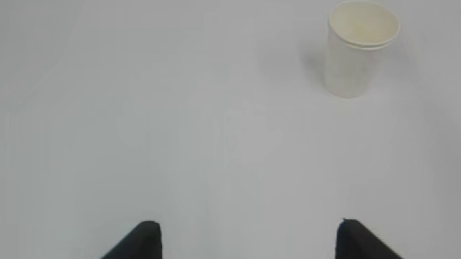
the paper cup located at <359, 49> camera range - 41 centimeters.
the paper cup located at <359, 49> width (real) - 6 centimeters.
